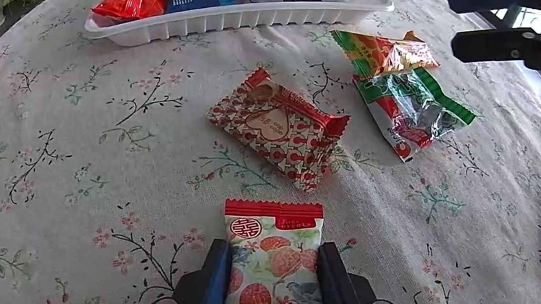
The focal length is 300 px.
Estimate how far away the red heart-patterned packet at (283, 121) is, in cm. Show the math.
True span ≈ 3.8 cm
Edges: (258, 155), (302, 97)
Span in the image = sqrt((302 - 258)^2 + (155 - 97)^2) = 73 px
Distance = focal length * true span / span in the image = 300 * 3.8 / 73 = 15.6 cm
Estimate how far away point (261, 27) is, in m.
0.231
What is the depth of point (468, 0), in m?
0.159
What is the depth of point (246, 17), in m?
0.214
